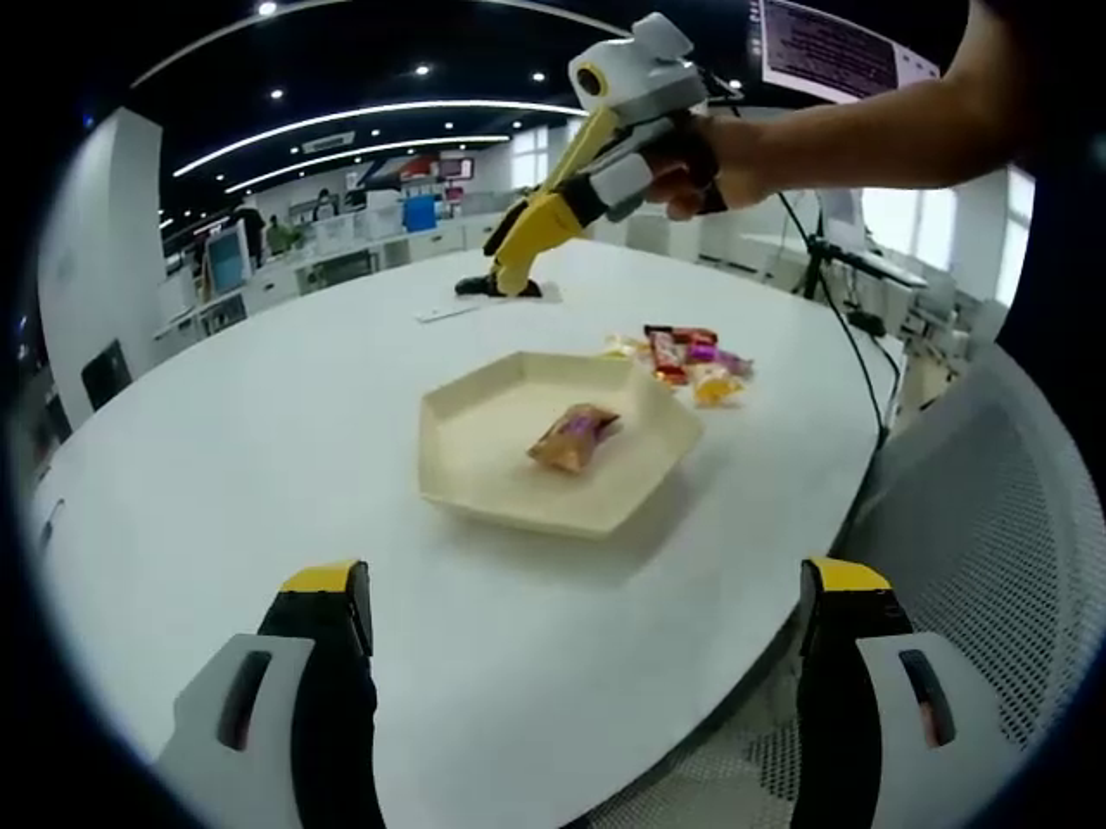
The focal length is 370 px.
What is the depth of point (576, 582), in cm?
18.9
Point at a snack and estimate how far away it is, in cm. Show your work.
Position in the image: (565, 448)
Edge pixels: (556, 419), (593, 453)
Size in the image = √((593 − 556)² + (453 − 419)²) = 50 px
Real size ≈ 3.7 cm
Depth = focal length × real size ÷ size in the image = 370 × 3.7 ÷ 50 = 27.4 cm
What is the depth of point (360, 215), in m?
1.852
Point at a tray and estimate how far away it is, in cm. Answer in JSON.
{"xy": [481, 422], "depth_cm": 30.5}
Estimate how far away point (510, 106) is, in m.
4.191
